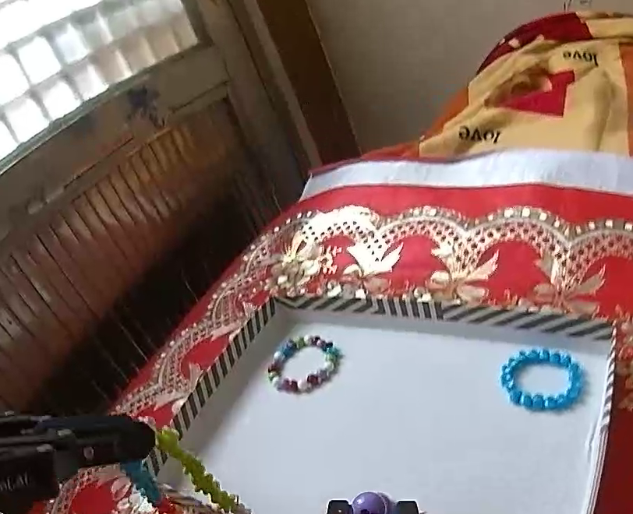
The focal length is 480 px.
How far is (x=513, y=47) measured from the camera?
664 millimetres

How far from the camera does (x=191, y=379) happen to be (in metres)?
0.489

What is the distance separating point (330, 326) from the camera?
18.46 inches

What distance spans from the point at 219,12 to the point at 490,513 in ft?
2.772

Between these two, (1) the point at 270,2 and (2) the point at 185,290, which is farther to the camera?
(1) the point at 270,2

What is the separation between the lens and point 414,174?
58.4 centimetres

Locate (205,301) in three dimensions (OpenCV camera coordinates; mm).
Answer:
(-144, 54, 616)

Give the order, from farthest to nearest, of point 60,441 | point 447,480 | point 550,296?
point 550,296, point 447,480, point 60,441

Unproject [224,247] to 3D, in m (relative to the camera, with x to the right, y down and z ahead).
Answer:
(-0.156, -0.021, 0.821)

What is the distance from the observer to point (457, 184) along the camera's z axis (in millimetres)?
543

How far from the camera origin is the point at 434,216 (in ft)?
1.733

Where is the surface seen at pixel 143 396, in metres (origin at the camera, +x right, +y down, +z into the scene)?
(-0.196, 0.145, 0.496)

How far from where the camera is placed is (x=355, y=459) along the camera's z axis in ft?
1.072

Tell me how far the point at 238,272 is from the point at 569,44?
0.597 metres

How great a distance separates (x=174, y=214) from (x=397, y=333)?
450mm

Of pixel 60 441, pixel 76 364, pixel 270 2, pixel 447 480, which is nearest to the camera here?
pixel 60 441

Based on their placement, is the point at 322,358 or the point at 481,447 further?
the point at 322,358

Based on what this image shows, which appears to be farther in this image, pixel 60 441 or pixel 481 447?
pixel 481 447

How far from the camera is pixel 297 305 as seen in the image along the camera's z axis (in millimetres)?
482

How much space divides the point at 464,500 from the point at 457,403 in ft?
0.276

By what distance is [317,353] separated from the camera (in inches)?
17.45

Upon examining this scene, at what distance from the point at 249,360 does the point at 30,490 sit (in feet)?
1.096

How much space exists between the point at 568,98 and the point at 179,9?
0.601 m
